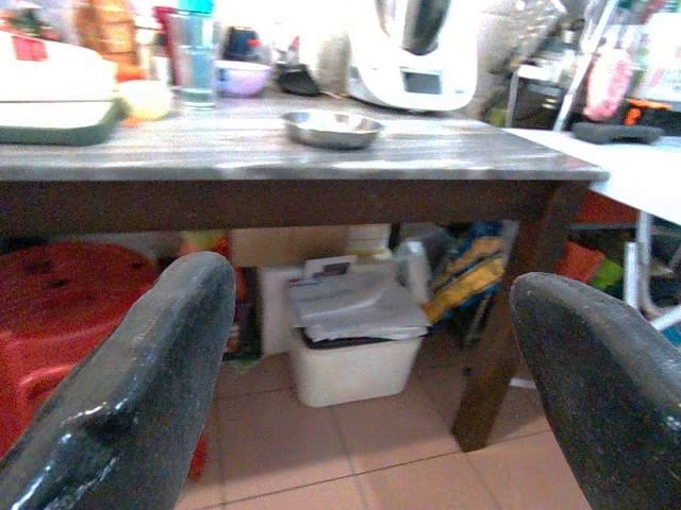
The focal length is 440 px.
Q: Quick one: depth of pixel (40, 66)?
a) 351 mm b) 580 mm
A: b
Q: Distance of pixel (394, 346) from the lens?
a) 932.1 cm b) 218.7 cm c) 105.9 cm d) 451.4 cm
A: c
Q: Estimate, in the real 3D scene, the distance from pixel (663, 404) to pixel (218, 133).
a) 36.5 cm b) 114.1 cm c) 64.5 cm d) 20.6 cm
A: c
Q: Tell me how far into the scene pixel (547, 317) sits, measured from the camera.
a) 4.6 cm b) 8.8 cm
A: b
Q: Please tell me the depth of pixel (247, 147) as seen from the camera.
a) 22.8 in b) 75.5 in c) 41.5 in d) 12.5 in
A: a
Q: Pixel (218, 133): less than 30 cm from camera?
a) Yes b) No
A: b
